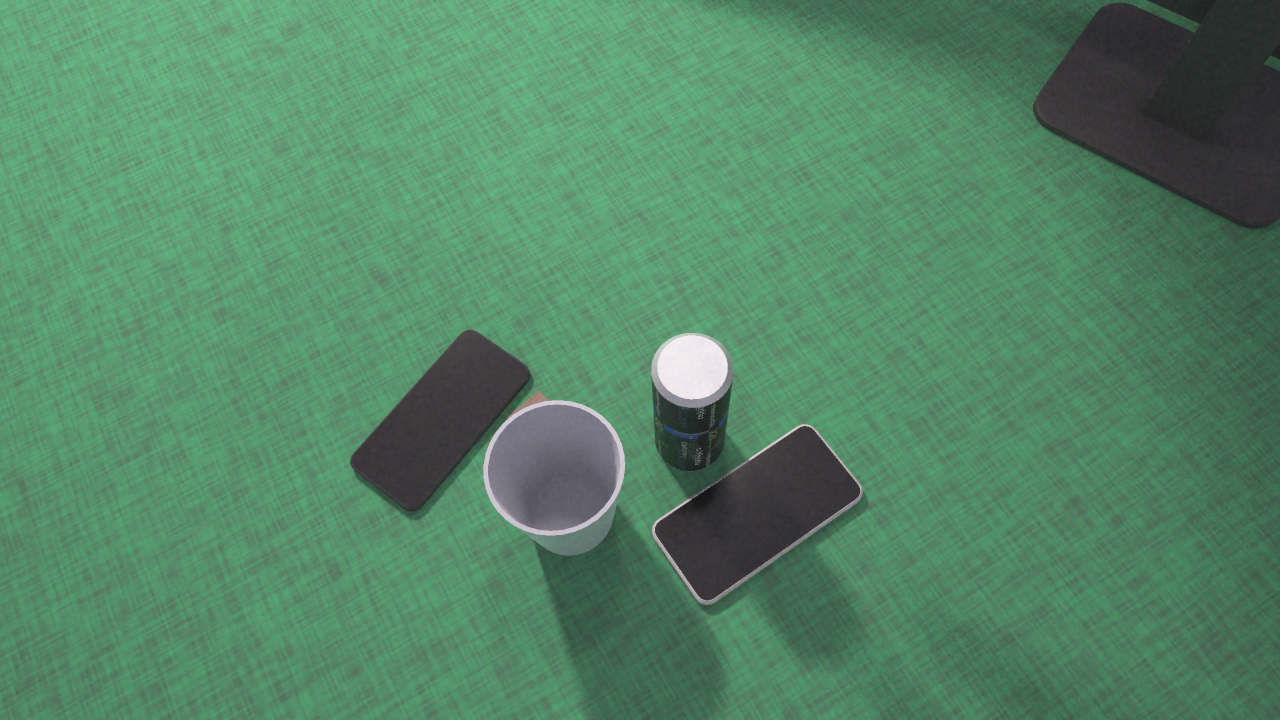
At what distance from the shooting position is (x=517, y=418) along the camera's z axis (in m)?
0.633

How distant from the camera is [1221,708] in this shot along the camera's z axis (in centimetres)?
64.2

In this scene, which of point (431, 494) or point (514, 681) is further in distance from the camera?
point (431, 494)

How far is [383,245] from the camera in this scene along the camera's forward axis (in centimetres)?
81.9

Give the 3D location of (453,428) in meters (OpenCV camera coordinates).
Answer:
(-0.143, 0.053, 0.737)

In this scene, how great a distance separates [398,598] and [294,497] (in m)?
0.116

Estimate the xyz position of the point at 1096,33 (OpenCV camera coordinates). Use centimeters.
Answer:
(41.8, -29.9, 87.9)

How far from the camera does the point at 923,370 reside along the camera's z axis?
75.3cm

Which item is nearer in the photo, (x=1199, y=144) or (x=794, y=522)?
(x=794, y=522)

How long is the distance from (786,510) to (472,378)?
262 mm

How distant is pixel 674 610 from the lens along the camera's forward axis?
68.1cm

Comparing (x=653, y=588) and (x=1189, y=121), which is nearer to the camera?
(x=653, y=588)

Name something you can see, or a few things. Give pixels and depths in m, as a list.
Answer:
- cup [556, 474]: 0.718 m

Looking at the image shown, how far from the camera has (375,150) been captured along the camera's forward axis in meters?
0.862

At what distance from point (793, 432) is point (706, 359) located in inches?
5.66

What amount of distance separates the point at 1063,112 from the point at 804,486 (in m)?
0.421

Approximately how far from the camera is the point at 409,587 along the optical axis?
0.694m

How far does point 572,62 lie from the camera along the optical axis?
0.898m
